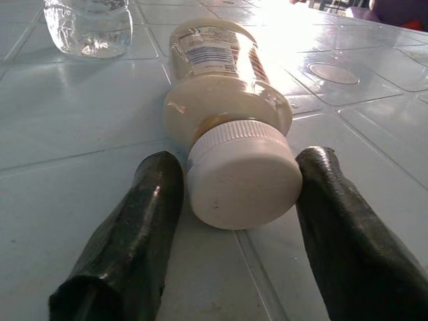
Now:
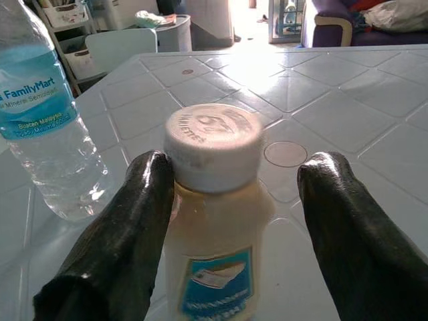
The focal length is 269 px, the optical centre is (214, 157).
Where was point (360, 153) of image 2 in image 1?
[420, 92]
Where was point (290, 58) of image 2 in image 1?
[338, 19]
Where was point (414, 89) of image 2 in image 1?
out of view
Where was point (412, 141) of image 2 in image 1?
out of view
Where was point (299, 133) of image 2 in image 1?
[349, 64]
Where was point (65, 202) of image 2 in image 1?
[72, 15]
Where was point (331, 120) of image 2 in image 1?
[385, 64]
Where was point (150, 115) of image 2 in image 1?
[183, 15]
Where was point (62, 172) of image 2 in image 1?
out of view
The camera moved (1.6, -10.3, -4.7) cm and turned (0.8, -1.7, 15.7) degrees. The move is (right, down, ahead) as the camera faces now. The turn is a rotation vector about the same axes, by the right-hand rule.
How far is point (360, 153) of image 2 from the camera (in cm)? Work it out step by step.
Same point in image 1: (420, 92)
Lens distortion: small
With the camera's turn undone = (420, 92) rotated by (-0.8, 1.7, -15.7) degrees = (406, 39)
Disparity in y = 39 - 153 = -114 px
Pixels from centre = 39 - 157 = -118 px
Depth = (focal length * move down - pixels from centre * move ahead) / disparity = (269 * (-10.3) - (-118) * (-4.7)) / (-114) = (-2770.7 - 554.6) / (-114) = -3325.3 / (-114) = 29.2 cm
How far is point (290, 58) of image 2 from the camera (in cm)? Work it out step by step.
Same point in image 1: (338, 19)
Lens distortion: small
With the camera's turn undone = (338, 19) rotated by (-0.8, 1.7, -15.7) degrees = (305, -7)
Disparity in y = -7 - 58 = -65 px
Pixels from centre = -7 - 157 = -164 px
Depth = (focal length * move down - pixels from centre * move ahead) / disparity = (269 * (-10.3) - (-164) * (-4.7)) / (-65) = (-2770.7 - 770.8) / (-65) = -3541.5 / (-65) = 54.5 cm
